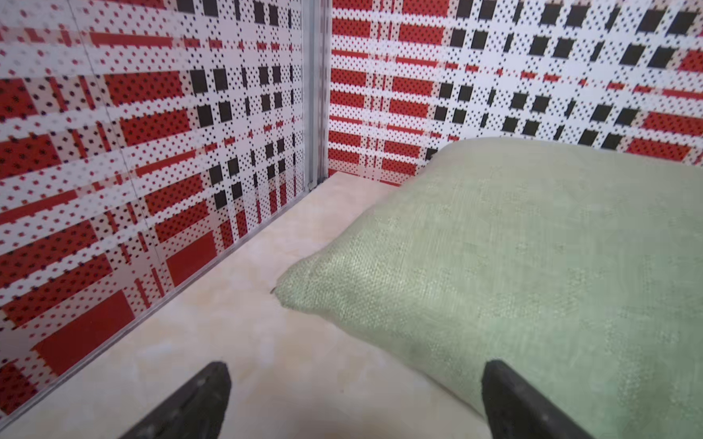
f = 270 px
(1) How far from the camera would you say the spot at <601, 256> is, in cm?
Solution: 14.8 cm
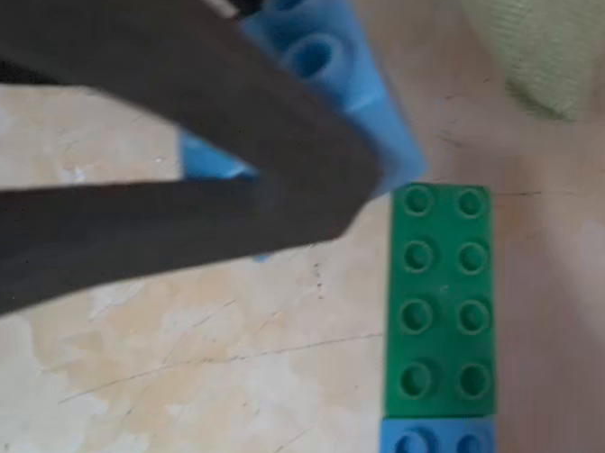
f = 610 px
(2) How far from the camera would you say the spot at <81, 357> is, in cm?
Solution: 27.0 cm
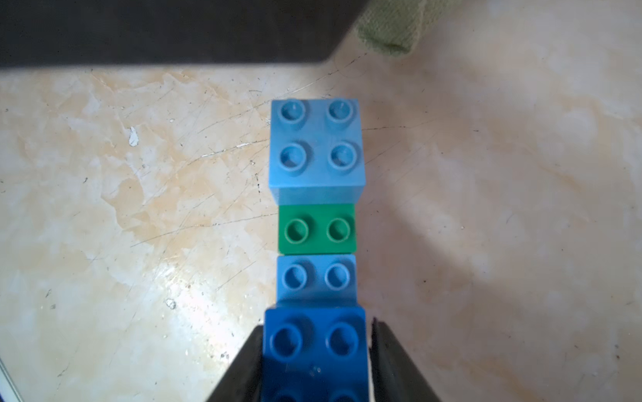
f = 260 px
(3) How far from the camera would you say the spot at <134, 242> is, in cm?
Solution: 19.0 cm
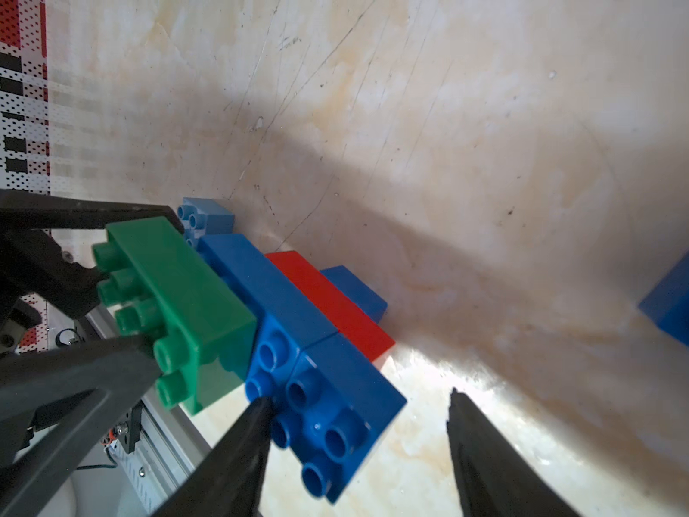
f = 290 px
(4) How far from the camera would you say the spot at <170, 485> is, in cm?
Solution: 30.1 cm
